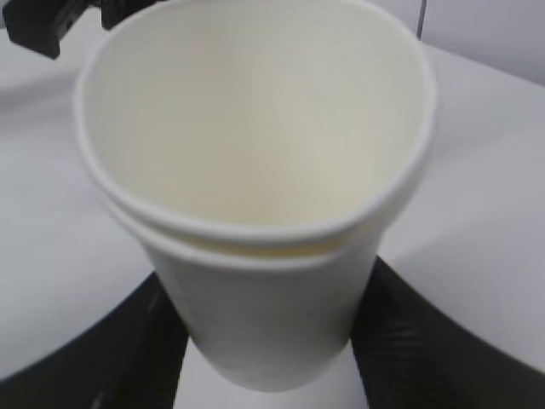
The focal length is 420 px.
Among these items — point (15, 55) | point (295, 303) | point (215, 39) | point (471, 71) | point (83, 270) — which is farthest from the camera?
point (15, 55)

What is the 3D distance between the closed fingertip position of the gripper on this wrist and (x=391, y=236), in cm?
14.1

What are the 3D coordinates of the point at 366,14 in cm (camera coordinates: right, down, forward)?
(1.8, -3.4, 8.2)

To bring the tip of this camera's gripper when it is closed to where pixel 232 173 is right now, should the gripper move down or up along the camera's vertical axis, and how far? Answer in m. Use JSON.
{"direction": "up", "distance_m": 0.030}

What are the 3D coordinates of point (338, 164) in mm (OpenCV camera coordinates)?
(17, -6, 110)

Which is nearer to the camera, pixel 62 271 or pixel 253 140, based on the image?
pixel 253 140

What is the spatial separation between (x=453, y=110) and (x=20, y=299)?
33.2 centimetres

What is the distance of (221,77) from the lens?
0.335 ft

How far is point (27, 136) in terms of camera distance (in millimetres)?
367

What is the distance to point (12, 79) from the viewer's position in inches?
18.32

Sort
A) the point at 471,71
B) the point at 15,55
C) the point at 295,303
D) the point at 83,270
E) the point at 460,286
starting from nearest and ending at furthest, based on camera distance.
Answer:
the point at 295,303
the point at 460,286
the point at 83,270
the point at 471,71
the point at 15,55

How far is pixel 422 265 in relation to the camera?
22.6 cm

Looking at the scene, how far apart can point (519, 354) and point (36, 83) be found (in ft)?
1.605

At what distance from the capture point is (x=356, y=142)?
100 millimetres

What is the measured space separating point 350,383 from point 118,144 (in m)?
0.148

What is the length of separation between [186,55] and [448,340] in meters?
0.079

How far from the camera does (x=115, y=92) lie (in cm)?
8.4

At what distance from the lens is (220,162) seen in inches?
4.60

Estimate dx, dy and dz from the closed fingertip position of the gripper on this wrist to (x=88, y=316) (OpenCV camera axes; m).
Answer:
(-0.096, 0.041, 0.098)

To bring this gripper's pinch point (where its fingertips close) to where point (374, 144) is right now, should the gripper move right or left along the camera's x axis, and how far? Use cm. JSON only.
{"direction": "right", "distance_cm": 2.4}

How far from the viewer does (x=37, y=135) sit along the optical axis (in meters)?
0.368

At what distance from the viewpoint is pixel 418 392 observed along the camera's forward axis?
0.230 feet

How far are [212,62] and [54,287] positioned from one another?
0.194m

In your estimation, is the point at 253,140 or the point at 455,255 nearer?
the point at 253,140

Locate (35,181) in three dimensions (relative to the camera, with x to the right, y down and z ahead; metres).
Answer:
(-0.179, -0.005, 0.315)

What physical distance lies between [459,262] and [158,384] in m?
0.184

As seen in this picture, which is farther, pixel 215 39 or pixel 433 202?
pixel 433 202
